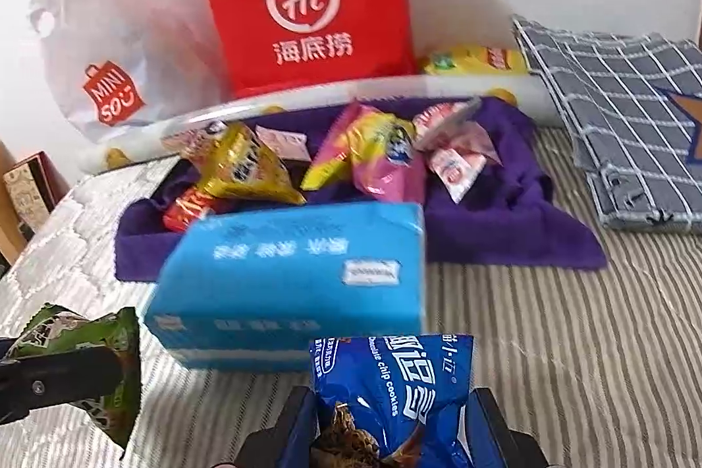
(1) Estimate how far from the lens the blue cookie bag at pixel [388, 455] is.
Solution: 10.4 cm
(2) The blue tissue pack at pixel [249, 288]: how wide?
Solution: 9.5 cm
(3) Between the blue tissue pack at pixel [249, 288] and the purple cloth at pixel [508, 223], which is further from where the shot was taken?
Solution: The purple cloth
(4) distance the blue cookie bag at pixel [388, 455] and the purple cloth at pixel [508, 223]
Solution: 18.4 cm
